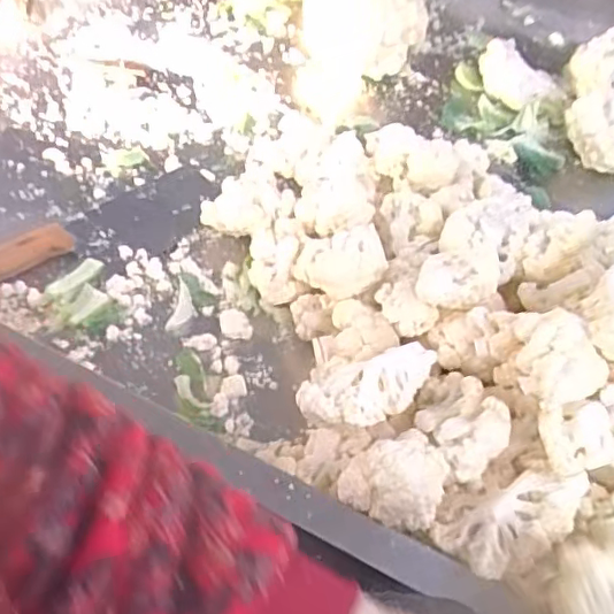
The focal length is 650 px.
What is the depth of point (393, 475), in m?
0.45
